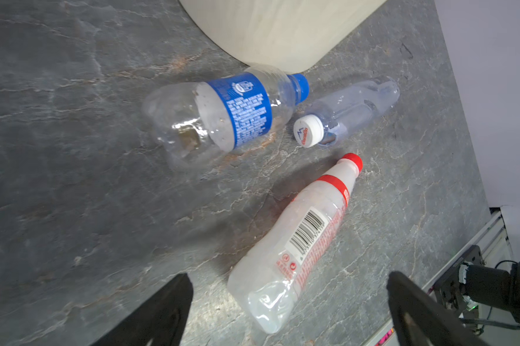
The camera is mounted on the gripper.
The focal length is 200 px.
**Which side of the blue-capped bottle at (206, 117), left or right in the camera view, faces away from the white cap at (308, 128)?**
Left

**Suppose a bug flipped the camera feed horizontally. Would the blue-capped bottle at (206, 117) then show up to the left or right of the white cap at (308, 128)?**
Right

